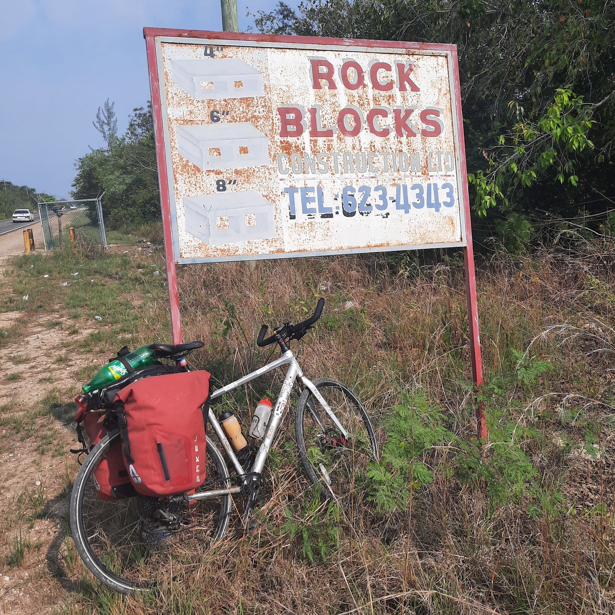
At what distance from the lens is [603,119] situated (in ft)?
19.8

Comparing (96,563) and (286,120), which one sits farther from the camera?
(286,120)

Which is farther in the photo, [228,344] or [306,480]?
[228,344]

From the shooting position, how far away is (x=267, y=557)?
2.36 m

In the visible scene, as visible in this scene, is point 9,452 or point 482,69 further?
point 482,69

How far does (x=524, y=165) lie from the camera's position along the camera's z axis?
18.8 feet

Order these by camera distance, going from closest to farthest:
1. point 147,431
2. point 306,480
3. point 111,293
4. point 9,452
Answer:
1. point 147,431
2. point 306,480
3. point 9,452
4. point 111,293

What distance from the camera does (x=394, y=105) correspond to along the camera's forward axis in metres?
3.28

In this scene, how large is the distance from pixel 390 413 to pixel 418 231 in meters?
1.25

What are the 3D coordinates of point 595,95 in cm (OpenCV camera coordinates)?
(362, -266, 617)

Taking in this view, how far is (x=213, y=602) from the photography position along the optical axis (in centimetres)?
214

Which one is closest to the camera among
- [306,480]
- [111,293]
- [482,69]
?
[306,480]

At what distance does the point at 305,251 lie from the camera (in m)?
3.09

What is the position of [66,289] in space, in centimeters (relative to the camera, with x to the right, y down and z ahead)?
(-475, -36, 967)

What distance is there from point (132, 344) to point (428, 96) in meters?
3.93

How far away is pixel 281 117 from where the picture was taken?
3.04m

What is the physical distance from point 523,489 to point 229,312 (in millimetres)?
2614

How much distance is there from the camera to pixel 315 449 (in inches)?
108

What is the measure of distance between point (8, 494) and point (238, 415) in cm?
157

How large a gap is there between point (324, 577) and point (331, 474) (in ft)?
2.34

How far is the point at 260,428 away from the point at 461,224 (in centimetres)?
199

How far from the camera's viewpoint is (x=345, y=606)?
208 cm

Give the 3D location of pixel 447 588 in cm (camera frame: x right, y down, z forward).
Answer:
(59, 118, 206)
